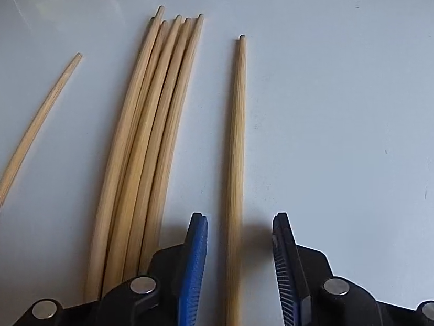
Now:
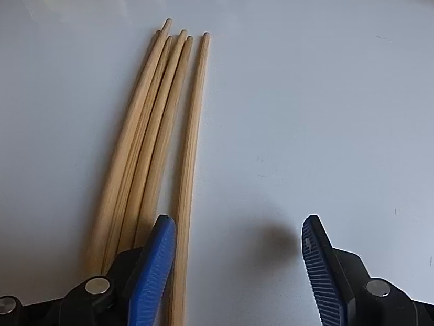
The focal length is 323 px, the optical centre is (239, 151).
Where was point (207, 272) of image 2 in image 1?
[214, 216]
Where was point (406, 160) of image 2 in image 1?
[391, 109]
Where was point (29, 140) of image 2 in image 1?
[39, 121]
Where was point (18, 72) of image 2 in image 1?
[23, 66]
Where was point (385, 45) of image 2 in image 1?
[365, 14]
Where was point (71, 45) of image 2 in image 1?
[72, 38]
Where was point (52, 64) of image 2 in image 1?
[56, 55]
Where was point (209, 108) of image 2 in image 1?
[206, 77]
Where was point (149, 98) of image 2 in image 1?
[150, 73]
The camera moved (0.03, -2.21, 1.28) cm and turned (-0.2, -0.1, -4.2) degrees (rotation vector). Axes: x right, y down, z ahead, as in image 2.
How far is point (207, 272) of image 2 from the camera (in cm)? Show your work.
Match in image 1: (214, 216)
Lens distortion: too large to triangulate
Depth ~ 12.3 cm
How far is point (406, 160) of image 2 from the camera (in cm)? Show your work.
Match in image 1: (391, 109)
Lens distortion: too large to triangulate
Depth ~ 14.7 cm
